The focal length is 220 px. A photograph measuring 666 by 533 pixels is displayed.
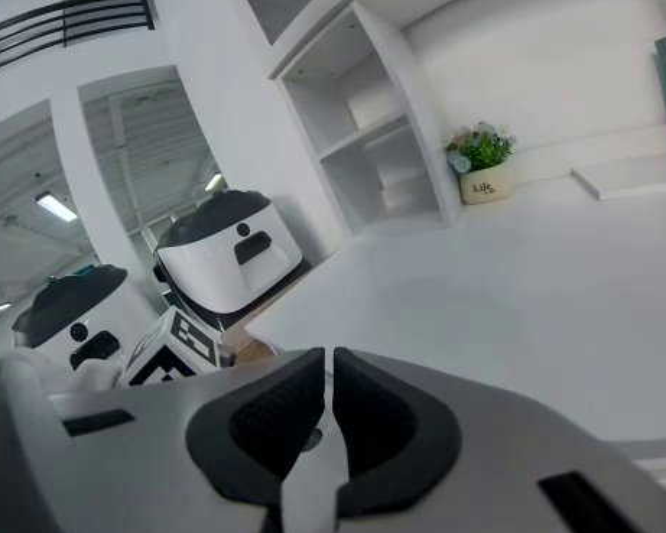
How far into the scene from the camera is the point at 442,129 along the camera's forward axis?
17.10 inches

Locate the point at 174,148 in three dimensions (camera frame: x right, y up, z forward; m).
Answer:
(-2.640, 1.903, 2.828)

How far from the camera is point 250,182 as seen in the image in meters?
1.209

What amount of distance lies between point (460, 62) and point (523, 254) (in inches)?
19.71

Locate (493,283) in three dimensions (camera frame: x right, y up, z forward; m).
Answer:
(0.197, -0.025, 0.235)

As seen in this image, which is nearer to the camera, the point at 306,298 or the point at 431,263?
the point at 431,263

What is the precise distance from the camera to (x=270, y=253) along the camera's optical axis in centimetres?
86.1

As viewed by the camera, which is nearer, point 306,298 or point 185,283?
point 306,298

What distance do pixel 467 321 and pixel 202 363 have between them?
25.5 centimetres

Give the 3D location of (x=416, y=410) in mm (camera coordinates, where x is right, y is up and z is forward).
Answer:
(25, -44, 58)

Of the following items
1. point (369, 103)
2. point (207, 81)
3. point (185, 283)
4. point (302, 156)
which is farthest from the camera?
point (207, 81)

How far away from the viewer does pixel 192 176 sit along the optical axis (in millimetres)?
3995

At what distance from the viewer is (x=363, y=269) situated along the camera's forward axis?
1.426ft

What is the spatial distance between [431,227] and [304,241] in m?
0.824

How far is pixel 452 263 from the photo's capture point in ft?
1.028

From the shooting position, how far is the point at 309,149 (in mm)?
513

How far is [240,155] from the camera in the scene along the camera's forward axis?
1127 mm

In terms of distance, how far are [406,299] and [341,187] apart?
15.43 inches

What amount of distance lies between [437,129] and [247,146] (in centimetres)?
101.2

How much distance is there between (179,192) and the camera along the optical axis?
4.178 meters

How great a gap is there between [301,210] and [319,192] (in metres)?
0.179

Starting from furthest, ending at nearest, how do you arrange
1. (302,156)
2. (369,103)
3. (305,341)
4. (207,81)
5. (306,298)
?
1. (207,81)
2. (302,156)
3. (369,103)
4. (306,298)
5. (305,341)

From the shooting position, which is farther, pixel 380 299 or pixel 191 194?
pixel 191 194
